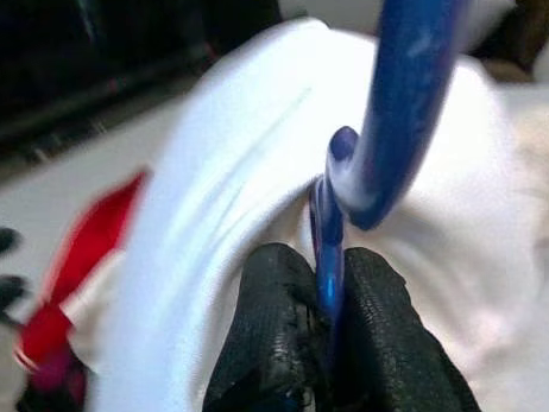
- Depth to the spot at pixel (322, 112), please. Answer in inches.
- about 5.2 inches
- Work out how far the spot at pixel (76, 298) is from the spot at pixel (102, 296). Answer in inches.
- about 0.8 inches
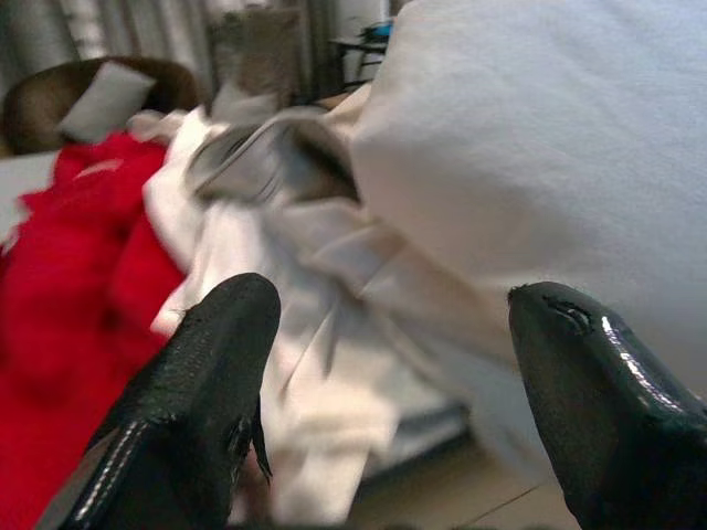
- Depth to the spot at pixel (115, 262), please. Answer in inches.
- about 11.8 inches
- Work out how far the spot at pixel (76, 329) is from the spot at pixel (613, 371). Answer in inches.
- about 10.8 inches
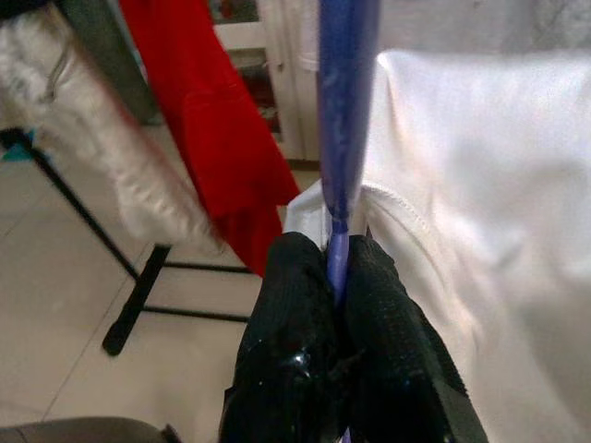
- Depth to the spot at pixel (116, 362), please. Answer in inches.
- about 34.2 inches
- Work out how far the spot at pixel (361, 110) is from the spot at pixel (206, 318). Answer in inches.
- about 36.3 inches
